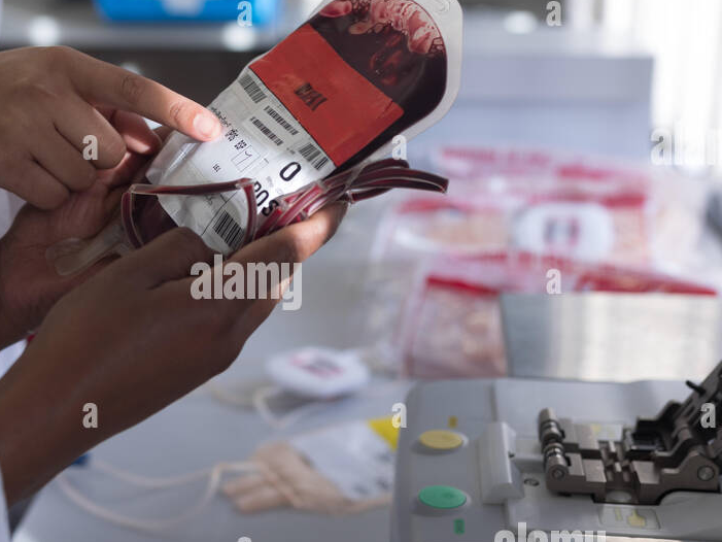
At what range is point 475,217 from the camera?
5.91 ft

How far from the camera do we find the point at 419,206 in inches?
72.5

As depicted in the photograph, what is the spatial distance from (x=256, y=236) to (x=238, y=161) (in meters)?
0.06

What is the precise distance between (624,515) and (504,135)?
1.70 m

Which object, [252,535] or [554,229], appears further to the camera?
[554,229]

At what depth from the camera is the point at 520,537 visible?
2.23 ft

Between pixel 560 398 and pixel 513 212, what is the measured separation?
0.92 metres

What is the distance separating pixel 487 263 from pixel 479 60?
0.89 meters

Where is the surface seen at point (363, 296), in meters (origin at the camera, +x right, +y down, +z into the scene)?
(0.00, 0.04, 1.62)

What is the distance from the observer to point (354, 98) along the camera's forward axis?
2.49ft

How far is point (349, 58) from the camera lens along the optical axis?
2.52 feet

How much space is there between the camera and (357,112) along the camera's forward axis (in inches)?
29.8

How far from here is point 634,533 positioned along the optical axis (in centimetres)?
68

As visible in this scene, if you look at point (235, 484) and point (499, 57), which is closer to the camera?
point (235, 484)

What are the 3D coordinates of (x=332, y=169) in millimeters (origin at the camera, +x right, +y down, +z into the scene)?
(-21, -73, 764)

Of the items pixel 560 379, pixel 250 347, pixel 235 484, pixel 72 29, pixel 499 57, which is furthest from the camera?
pixel 72 29

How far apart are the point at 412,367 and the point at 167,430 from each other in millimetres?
333

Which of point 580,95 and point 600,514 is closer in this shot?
point 600,514

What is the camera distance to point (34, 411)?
2.06ft

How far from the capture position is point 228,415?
4.22 ft

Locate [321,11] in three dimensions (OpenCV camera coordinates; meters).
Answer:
(-0.03, -0.19, 0.79)

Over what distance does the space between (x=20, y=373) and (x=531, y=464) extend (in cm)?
37

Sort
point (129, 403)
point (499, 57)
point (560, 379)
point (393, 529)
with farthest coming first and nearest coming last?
point (499, 57), point (560, 379), point (393, 529), point (129, 403)
